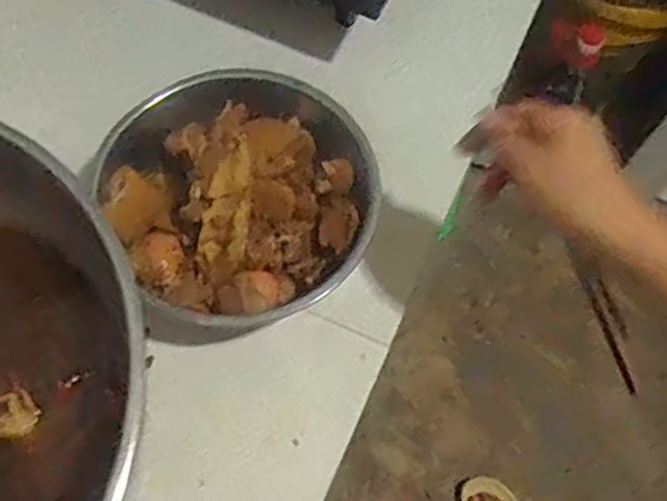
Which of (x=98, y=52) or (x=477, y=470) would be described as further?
(x=477, y=470)

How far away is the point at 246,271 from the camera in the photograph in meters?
0.541

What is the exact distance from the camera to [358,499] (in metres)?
1.254

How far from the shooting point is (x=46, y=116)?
2.037ft

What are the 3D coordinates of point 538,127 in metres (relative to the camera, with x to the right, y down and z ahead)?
(0.123, -0.074, 0.436)

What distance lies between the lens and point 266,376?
1.847 ft

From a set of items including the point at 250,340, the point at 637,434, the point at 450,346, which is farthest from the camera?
the point at 450,346

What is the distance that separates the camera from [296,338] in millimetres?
581

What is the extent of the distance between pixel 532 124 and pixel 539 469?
107.9cm

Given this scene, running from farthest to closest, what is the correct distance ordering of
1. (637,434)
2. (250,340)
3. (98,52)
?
1. (637,434)
2. (98,52)
3. (250,340)

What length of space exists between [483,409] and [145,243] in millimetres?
1009

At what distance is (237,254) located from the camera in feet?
1.719

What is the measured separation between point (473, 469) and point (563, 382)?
235mm

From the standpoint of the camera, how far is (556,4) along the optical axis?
134.4cm

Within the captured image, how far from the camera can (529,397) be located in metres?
1.376

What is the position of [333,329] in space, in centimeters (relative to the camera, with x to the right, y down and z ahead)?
(0.0, 6.4, 58.7)

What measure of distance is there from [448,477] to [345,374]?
85.3 cm

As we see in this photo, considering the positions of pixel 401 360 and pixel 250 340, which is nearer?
pixel 250 340

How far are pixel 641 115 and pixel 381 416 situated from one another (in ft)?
2.861

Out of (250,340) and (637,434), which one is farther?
(637,434)

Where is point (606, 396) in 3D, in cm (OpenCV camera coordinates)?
(49.6, 26.5, 132.3)

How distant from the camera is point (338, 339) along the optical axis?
0.585m

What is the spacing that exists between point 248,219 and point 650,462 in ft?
3.482
